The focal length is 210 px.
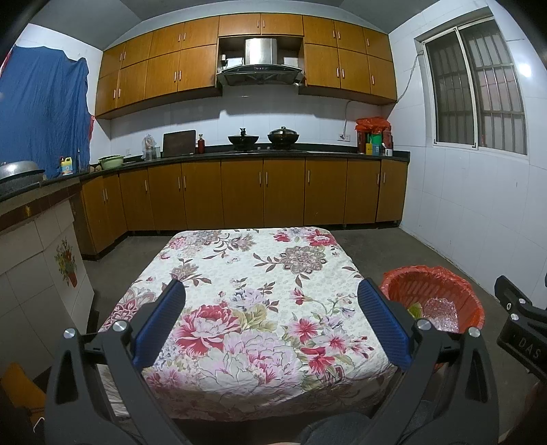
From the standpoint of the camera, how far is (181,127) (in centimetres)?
212.2

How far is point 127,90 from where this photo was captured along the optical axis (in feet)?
5.139

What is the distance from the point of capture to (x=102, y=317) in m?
0.832

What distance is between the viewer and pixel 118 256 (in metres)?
1.512

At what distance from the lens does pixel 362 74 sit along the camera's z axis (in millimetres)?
1698

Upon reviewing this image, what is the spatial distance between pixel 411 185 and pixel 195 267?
2.198 m

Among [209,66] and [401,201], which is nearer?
[209,66]

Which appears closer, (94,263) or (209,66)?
(94,263)

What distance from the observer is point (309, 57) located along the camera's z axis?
5.349 ft

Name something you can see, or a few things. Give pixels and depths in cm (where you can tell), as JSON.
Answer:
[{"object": "floral cloth", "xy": [260, 301], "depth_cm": 39.0}, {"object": "tiled counter", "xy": [34, 246]}]

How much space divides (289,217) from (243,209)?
0.430 meters

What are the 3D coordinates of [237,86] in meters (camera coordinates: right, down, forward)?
(-0.395, -1.566, 2.021)

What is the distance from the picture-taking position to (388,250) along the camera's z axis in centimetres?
162.5

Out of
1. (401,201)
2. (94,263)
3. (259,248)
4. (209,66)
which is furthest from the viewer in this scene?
(401,201)

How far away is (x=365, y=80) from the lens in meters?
1.721

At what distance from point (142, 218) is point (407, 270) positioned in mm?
2200

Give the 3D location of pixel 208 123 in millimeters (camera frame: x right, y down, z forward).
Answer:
(-731, -1141, 2136)

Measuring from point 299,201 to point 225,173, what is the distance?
0.719m
